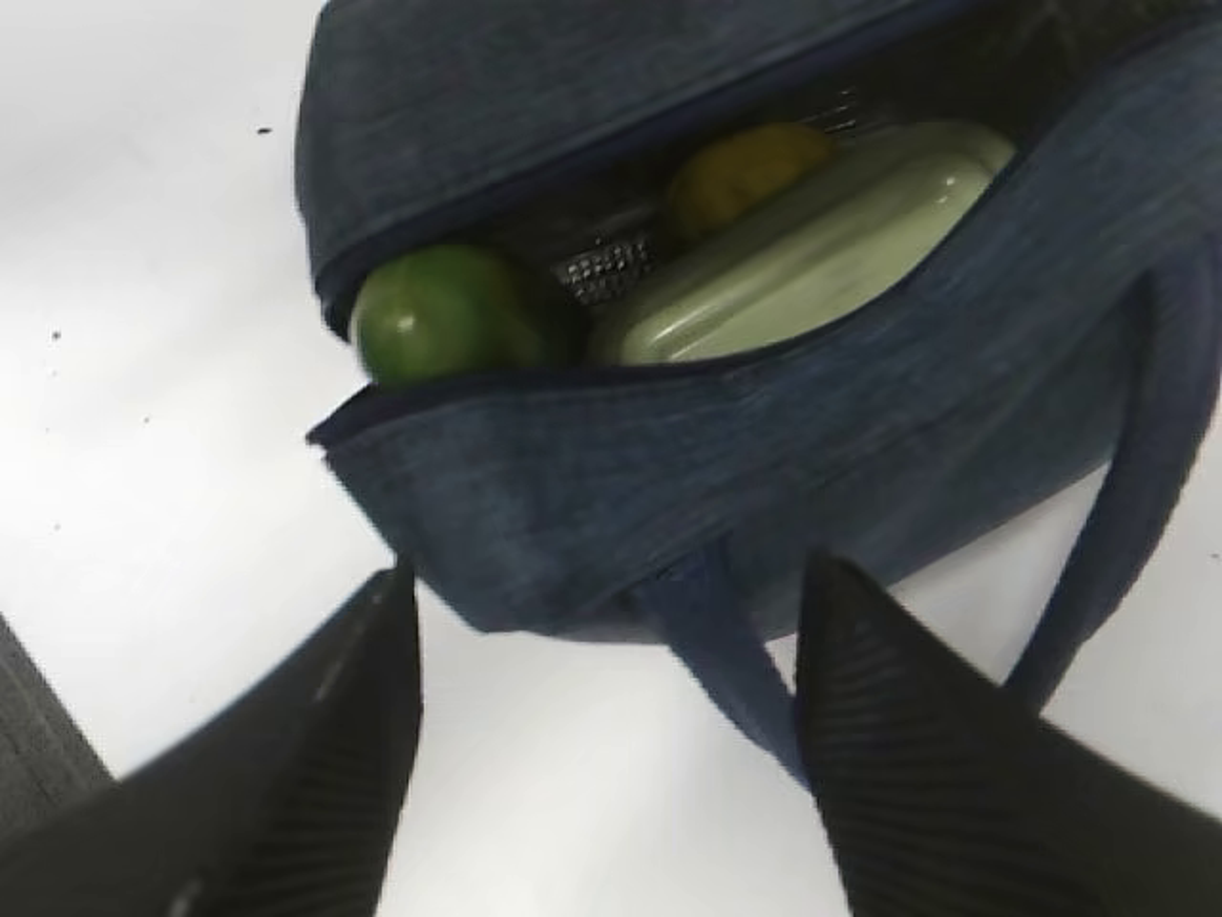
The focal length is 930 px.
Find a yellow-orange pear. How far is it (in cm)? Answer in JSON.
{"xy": [745, 172], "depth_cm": 32.1}
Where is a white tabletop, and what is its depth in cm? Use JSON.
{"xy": [155, 383], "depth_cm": 38.0}
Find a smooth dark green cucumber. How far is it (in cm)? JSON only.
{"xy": [443, 316], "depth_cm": 18.7}
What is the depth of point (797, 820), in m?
0.275
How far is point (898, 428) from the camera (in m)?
0.170
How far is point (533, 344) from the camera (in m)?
0.207
